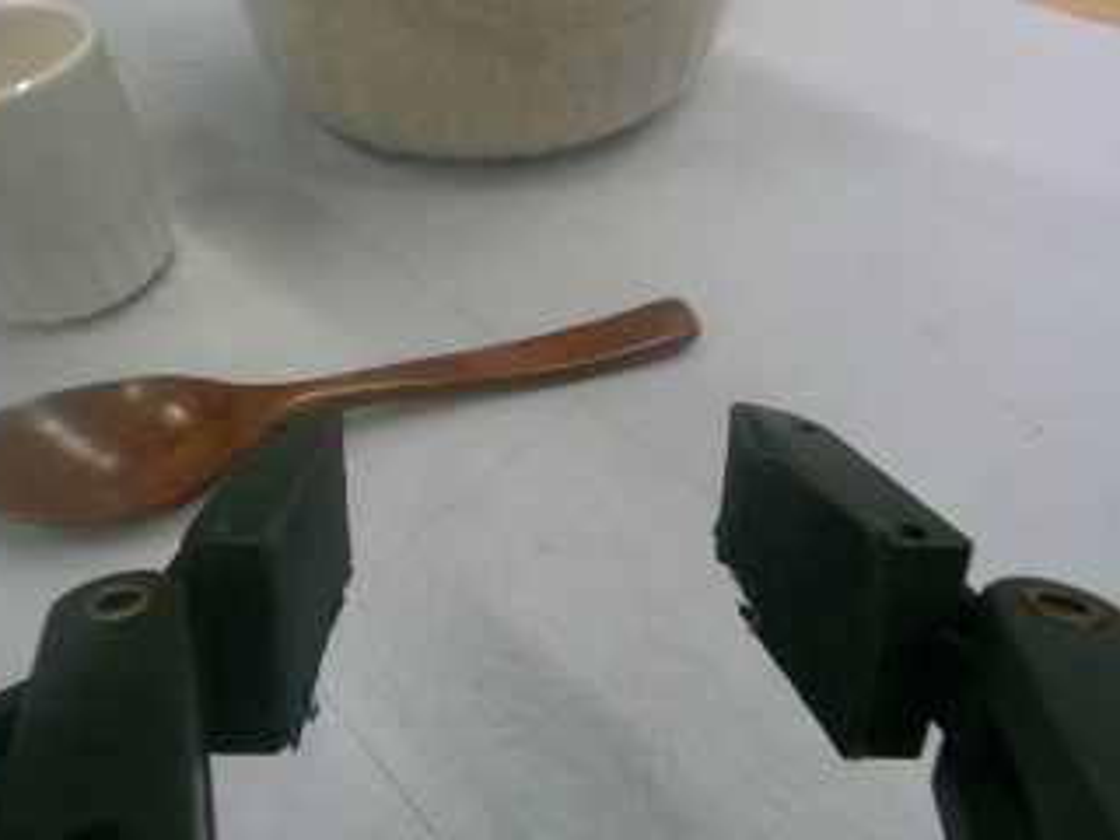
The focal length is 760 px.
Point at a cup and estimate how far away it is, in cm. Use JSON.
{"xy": [8, 159], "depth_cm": 17.8}
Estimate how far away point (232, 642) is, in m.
0.07
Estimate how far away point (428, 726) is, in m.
0.15
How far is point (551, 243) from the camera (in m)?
0.23
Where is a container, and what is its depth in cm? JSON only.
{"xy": [481, 68], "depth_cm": 21.6}
